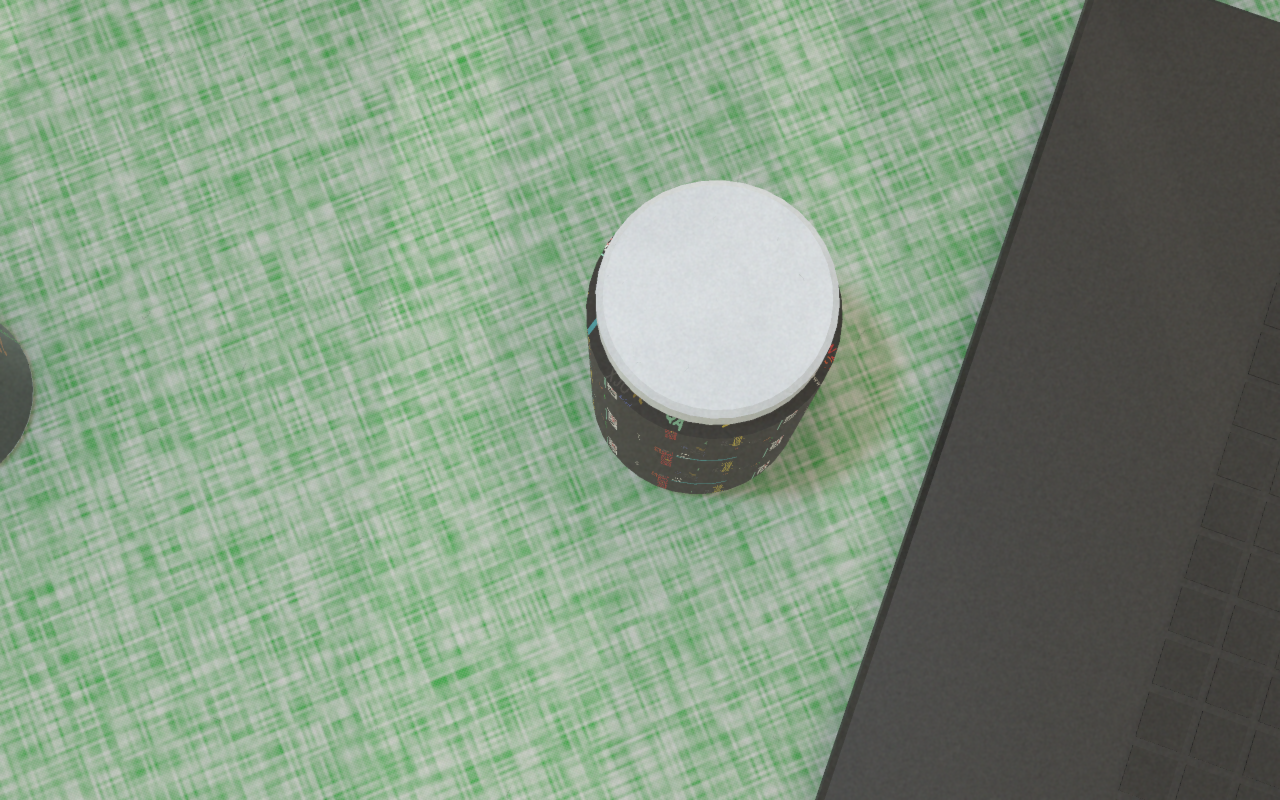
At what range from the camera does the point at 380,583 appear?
669 millimetres

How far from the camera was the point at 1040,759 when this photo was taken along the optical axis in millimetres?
649

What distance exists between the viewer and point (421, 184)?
0.69 m

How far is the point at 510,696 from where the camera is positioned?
66.3 centimetres

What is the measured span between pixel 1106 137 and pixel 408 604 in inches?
11.74

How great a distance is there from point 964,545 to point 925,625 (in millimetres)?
31

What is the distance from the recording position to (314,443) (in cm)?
67.7

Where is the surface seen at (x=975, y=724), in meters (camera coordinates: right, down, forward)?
(0.114, 0.110, 0.651)

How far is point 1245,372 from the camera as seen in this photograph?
2.209 ft

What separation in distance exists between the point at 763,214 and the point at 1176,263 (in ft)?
0.69

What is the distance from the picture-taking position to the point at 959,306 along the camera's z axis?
68.8cm

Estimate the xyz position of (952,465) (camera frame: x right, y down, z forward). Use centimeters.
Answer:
(10.8, 2.3, 66.6)

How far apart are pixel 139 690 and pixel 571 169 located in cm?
23.8

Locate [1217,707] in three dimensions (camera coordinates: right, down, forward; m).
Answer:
(0.196, 0.105, 0.653)

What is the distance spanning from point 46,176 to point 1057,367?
36.8cm

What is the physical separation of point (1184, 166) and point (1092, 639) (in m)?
0.17

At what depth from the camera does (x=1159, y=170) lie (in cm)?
68.6

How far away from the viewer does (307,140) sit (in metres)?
0.70
